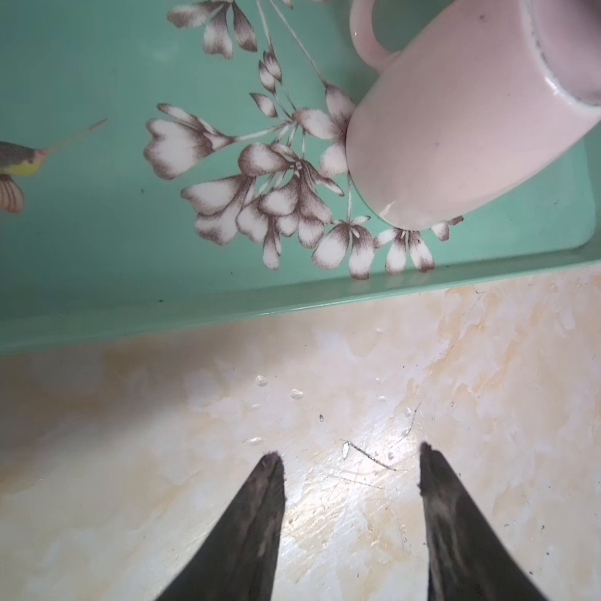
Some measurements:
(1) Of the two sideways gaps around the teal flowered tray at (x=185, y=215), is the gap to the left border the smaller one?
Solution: yes
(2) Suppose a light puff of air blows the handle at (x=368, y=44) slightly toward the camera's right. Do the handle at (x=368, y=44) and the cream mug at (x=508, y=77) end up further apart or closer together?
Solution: closer together
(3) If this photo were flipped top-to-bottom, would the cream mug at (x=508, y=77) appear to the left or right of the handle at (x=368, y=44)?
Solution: right
